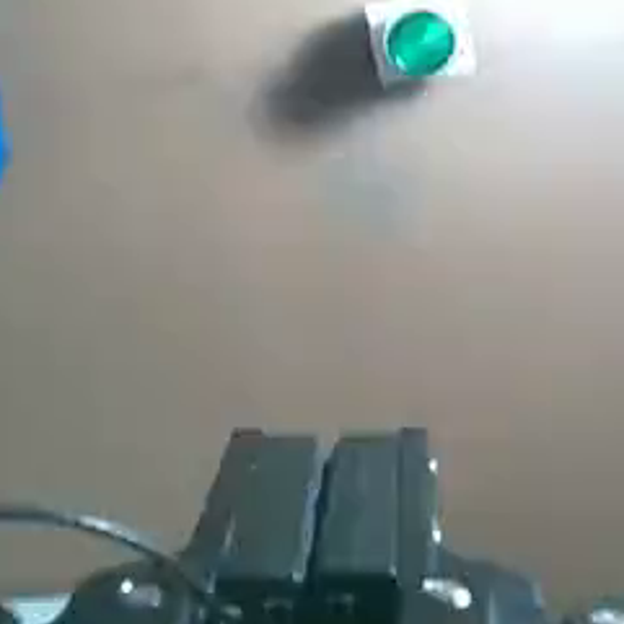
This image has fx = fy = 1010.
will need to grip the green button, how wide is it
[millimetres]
Approximately 23 mm.
